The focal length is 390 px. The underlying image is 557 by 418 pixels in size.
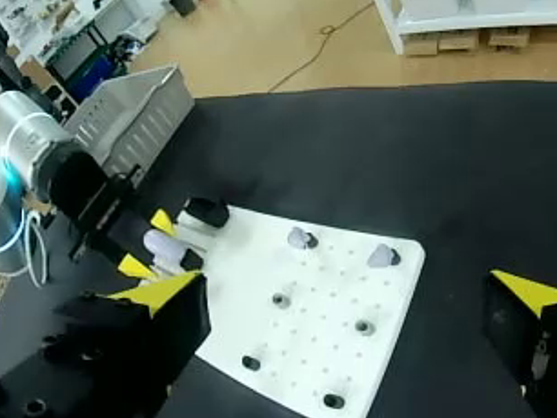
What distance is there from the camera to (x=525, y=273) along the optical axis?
23.4 centimetres

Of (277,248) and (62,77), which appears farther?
(62,77)

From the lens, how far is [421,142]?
1.152ft

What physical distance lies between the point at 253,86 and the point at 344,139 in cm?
191.3

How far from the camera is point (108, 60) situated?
3.662 metres

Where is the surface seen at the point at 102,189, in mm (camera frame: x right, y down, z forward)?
(-201, -14, 406)

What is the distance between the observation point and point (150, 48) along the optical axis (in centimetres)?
397.7

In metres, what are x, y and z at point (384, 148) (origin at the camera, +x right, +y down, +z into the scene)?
(0.106, -0.061, 0.373)

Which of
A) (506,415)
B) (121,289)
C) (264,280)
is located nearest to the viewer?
(506,415)

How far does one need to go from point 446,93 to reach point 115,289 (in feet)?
1.548

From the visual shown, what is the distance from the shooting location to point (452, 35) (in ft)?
4.841

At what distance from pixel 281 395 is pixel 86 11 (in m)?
4.680

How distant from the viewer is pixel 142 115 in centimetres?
56.6

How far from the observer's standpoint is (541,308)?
68 mm

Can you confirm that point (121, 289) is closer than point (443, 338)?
No

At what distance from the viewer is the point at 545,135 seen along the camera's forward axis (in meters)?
0.277

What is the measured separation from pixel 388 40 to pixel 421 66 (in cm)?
33.8

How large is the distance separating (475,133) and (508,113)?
0.132ft

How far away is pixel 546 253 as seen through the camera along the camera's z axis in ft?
0.757

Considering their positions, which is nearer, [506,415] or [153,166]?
[506,415]

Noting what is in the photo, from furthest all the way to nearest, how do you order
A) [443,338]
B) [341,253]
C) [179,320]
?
[341,253] → [443,338] → [179,320]

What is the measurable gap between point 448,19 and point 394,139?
1.369 metres

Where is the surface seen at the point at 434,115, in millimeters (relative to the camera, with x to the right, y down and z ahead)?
(157, -94, 361)
